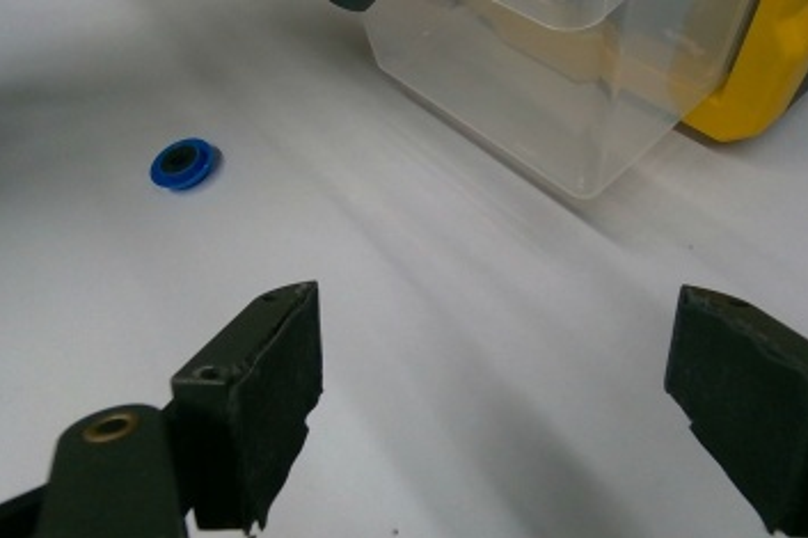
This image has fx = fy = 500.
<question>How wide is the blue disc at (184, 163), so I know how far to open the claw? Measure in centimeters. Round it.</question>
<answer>I'd estimate 3 cm.</answer>
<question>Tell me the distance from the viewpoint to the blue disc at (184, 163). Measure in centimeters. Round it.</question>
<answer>Roughly 23 cm.</answer>
